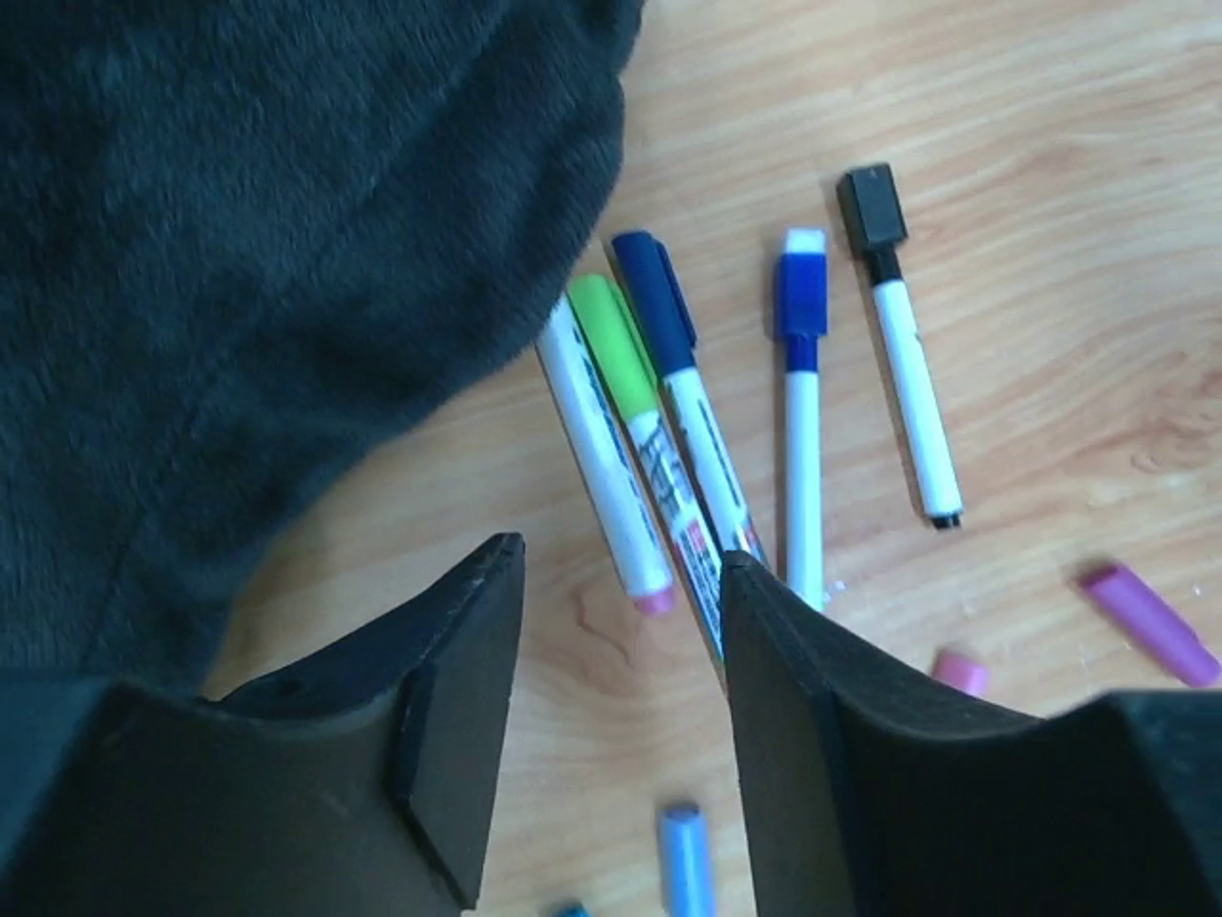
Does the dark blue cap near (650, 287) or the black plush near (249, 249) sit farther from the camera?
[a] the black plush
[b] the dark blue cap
b

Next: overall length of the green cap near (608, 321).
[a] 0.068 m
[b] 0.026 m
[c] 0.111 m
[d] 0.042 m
d

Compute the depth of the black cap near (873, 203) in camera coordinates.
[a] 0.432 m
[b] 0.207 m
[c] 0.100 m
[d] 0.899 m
b

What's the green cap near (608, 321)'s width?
0.014 m.

